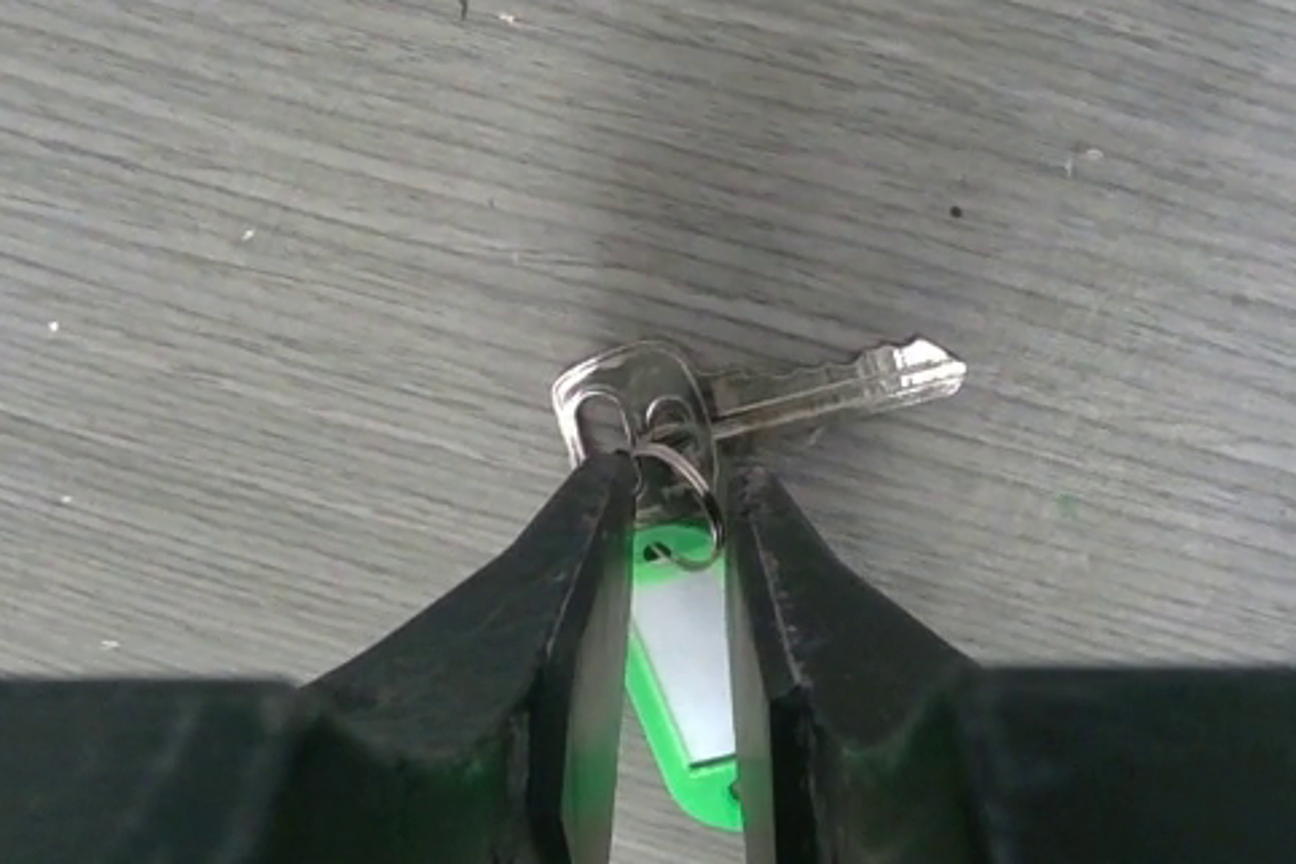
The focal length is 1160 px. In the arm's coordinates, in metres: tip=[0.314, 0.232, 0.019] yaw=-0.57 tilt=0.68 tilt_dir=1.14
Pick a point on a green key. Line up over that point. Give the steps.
Green key: pixel (830, 393)
Going straight down, the gripper lands at: (676, 486)
Offset right in the image: about 0.019 m
Offset up in the image: about 0.012 m
Image right, in the arm's axes = (cos(yaw), sin(yaw)) = (cos(-0.57), sin(-0.57)) = (0.842, -0.540)
Image up, in the arm's axes = (-sin(yaw), cos(yaw)) = (0.540, 0.842)
Move = offset right * image right + offset up * image up = 0.019 * (0.842, -0.540) + 0.012 * (0.540, 0.842) = (0.022, 0.000) m
Target = tip + move = (0.314, 0.232) + (0.022, 0.000) = (0.336, 0.232) m
Distance to move = sqrt(0.022^2 + 0.000^2) = 0.022 m
Lined up already (within 0.02 m)? 0.022 >= 0.02, so no
